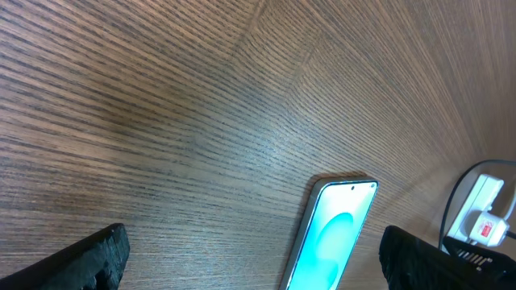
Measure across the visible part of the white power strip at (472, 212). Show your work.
Physical span ≈ 12.0 cm
Edge pixels: (458, 239), (493, 177)
Apparent span = sqrt((493 - 458)^2 + (239 - 177)^2) = 71 px
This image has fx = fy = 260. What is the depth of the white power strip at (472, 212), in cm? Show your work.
Depth = focal length * physical span / apparent span = 260 * 12.0 / 71 = 43.9 cm
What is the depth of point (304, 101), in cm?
14.4
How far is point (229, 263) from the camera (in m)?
0.155
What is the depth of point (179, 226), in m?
0.126
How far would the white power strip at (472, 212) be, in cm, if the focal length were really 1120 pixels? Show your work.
Depth = focal length * physical span / apparent span = 1120 * 12.0 / 71 = 189.3 cm
